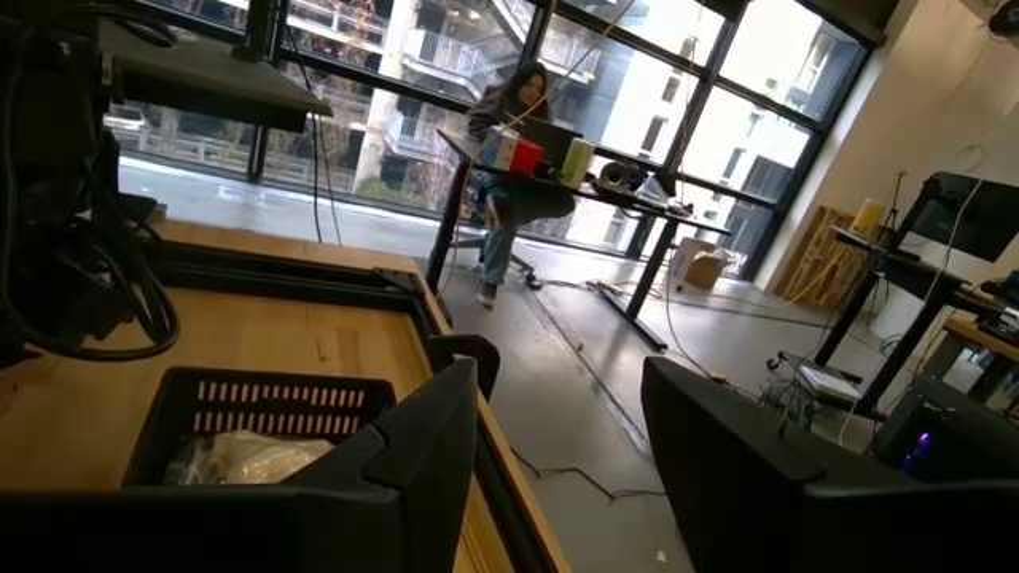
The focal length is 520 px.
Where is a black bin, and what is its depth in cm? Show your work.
Pixel: (210, 400)
Opposite edges: (140, 432), (368, 378)
Apparent size = √((368 − 140)² + (432 − 378)²) = 234 px
Real size ≈ 15.0 cm
Depth = focal length × real size ÷ apparent size = 520 × 15.0 ÷ 234 = 33.3 cm
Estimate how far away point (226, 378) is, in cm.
36.6
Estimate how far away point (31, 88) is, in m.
0.259
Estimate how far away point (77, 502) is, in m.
0.034
